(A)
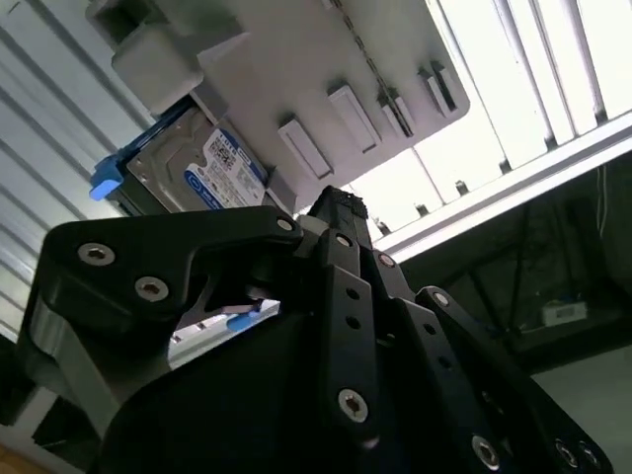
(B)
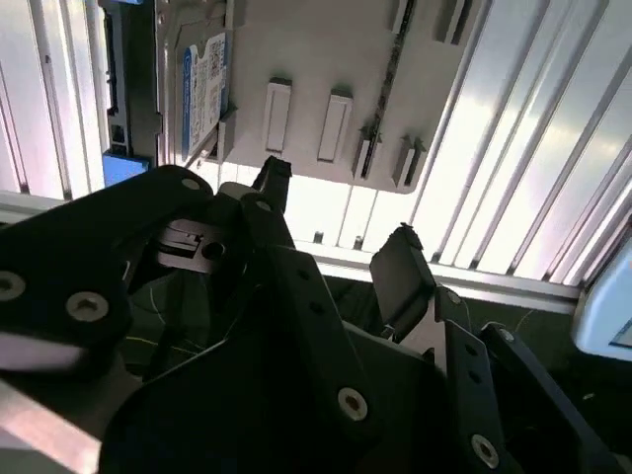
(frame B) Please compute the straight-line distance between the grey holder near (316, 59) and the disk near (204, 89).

Estimated: 10.1 cm.

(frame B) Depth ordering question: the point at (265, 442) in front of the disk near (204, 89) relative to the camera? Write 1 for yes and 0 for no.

1

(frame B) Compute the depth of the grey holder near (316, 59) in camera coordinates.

About 28.9 cm from the camera.

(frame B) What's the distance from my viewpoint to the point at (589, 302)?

About 37.8 cm.

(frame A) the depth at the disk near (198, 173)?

Its depth is about 23.2 cm.

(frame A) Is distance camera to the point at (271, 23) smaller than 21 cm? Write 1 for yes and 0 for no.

0

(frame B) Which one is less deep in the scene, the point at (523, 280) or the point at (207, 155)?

The point at (207, 155) is the nearer one.

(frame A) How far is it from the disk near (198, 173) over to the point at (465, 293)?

Straight line: 133.0 cm.

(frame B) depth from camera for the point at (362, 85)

Looks like 29.9 cm.

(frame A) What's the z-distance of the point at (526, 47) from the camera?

About 28.9 cm.

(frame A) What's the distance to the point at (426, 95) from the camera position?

Somewhere near 30.2 cm.

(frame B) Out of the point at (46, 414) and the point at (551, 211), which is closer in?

The point at (46, 414) is nearer.

